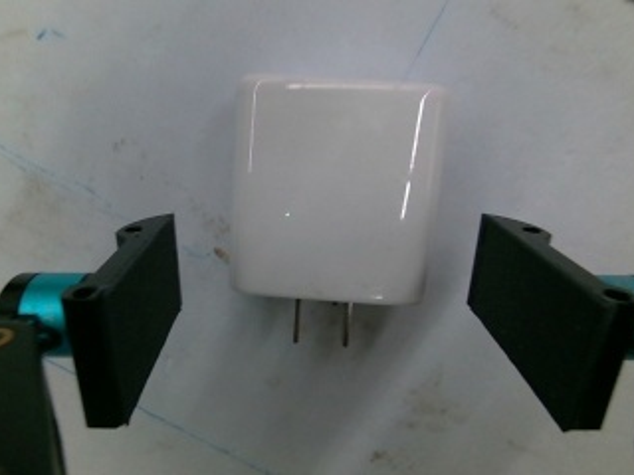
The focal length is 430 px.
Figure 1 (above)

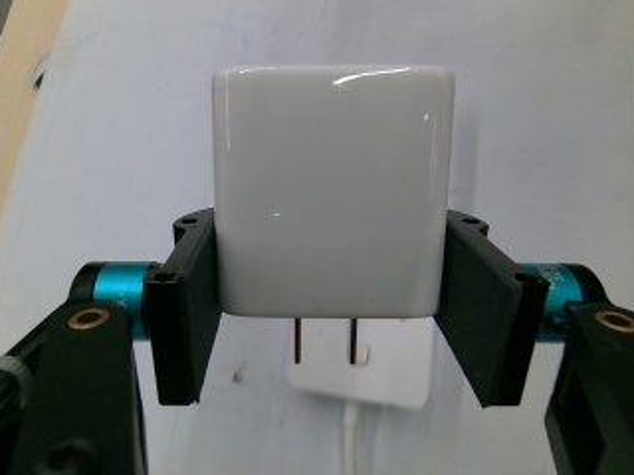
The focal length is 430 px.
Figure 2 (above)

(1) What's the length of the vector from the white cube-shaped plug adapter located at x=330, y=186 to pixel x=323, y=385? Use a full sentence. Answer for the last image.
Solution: The vector from the white cube-shaped plug adapter located at x=330, y=186 to pixel x=323, y=385 has a length of 20.9 centimetres.
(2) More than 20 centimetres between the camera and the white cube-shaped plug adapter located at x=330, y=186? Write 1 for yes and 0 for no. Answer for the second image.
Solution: 0
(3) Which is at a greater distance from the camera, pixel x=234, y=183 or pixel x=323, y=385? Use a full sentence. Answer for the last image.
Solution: Given pixel x=234, y=183 and pixel x=323, y=385, the farther one from the lens is pixel x=323, y=385.
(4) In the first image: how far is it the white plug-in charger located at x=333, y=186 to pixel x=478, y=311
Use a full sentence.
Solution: The white plug-in charger located at x=333, y=186 and pixel x=478, y=311 are 4.4 centimetres apart.
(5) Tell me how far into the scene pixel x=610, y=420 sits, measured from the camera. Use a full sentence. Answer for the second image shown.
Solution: The z-distance from the camera to pixel x=610, y=420 is 5.7 centimetres.
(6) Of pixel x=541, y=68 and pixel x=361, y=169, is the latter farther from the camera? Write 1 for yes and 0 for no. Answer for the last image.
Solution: 0
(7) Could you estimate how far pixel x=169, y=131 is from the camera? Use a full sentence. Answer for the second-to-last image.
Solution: Pixel x=169, y=131 lies at roughly 11.7 centimetres from the camera.
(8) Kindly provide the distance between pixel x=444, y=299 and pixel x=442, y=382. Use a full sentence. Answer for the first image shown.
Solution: The direct distance between pixel x=444, y=299 and pixel x=442, y=382 works out to 2.6 centimetres.
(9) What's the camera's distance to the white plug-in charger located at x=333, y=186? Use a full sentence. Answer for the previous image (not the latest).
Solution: The estimated depth of the white plug-in charger located at x=333, y=186 from the camera is 9.7 centimetres.
